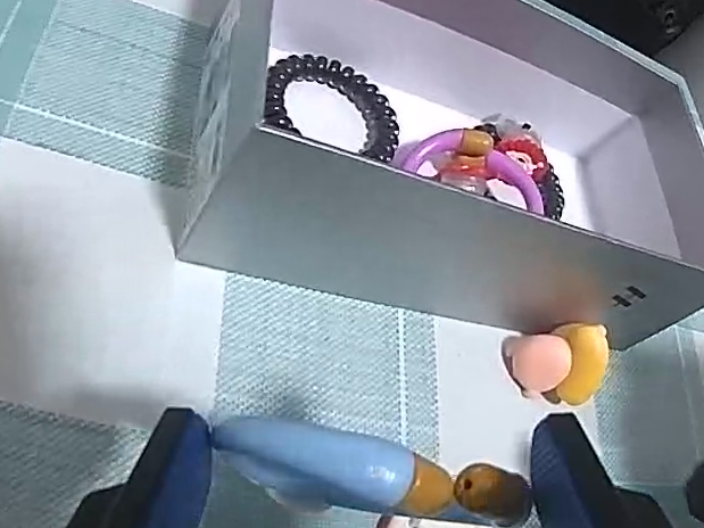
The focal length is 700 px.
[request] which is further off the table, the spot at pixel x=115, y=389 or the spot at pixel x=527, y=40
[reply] the spot at pixel x=527, y=40
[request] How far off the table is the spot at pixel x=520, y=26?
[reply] around 4.9 cm
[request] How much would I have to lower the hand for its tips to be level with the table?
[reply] around 5.6 cm
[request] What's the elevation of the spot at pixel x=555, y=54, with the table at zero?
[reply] around 4.5 cm
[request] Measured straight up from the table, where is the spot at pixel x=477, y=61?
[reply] around 2.7 cm
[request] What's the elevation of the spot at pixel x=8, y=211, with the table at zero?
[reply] around 0.0 cm
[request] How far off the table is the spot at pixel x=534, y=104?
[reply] around 1.9 cm
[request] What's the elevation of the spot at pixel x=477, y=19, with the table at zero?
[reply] around 4.4 cm
